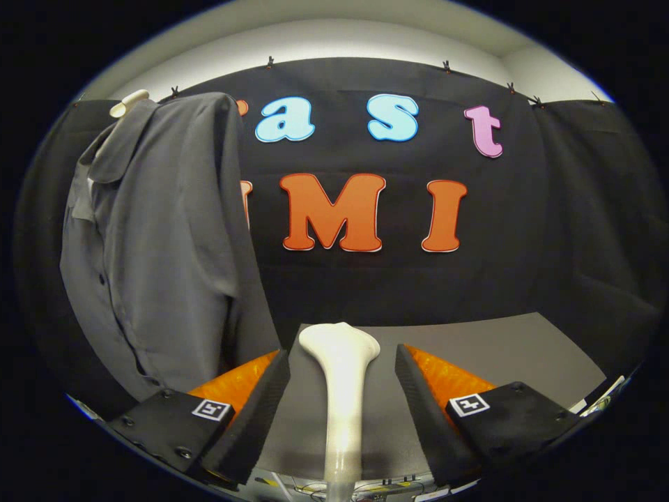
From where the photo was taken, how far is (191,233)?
163mm

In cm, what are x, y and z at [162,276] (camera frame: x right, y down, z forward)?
(-16.9, 2.6, 17.6)

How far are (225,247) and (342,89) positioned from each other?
953 millimetres

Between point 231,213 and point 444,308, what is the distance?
1030mm

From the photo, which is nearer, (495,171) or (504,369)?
(504,369)

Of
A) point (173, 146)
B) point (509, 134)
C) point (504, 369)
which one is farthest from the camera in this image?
point (509, 134)

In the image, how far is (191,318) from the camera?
170mm

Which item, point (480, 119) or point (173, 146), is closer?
point (173, 146)

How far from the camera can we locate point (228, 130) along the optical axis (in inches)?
7.44

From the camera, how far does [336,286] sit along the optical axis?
37.29 inches

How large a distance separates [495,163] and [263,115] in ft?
3.34

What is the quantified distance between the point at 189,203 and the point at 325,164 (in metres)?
0.74

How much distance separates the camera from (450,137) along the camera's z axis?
74.3 centimetres

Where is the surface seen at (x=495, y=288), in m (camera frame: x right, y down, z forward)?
(0.777, 0.200, 0.897)

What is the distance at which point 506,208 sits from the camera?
2.604 ft

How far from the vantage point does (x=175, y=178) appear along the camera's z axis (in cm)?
16.1

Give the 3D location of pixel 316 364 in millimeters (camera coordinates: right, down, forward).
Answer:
(-27, 186, 288)

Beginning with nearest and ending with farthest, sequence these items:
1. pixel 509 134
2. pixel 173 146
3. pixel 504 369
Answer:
pixel 173 146, pixel 504 369, pixel 509 134

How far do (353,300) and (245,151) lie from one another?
85.7 centimetres

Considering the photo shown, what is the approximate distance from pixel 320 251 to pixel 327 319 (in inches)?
14.28

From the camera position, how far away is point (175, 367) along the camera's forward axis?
0.20 m

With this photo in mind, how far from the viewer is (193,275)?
16.5 cm
